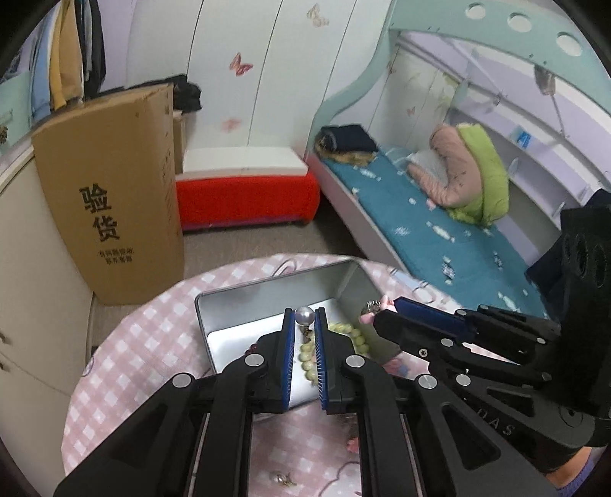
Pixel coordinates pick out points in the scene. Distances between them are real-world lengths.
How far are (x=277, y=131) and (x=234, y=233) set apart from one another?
2.210 ft

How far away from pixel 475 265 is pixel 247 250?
3.887 ft

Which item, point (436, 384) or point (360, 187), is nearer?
point (436, 384)

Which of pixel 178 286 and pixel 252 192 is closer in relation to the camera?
pixel 178 286

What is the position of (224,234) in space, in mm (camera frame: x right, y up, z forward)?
(-469, 123, 1291)

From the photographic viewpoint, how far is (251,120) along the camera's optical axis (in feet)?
3.919

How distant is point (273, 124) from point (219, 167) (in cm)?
47.2

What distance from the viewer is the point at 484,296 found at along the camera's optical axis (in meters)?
0.789

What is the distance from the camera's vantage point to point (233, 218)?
1.218 metres

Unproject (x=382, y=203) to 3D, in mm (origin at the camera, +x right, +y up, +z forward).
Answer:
(362, 252, 1070)

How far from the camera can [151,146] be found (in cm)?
49.1

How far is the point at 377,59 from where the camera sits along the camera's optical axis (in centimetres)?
104.8

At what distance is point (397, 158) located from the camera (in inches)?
59.89

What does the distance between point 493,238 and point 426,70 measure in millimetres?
1298

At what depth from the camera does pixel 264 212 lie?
1.274 metres

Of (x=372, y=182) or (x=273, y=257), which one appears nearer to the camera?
(x=273, y=257)

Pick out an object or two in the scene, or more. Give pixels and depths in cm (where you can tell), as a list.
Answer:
- pearl earring (305, 316)
- open silver tin box (244, 298): 18.3 cm
- green bead bracelet (353, 337)
- cardboard box (111, 190): 50.5 cm

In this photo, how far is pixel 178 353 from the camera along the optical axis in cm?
18.2
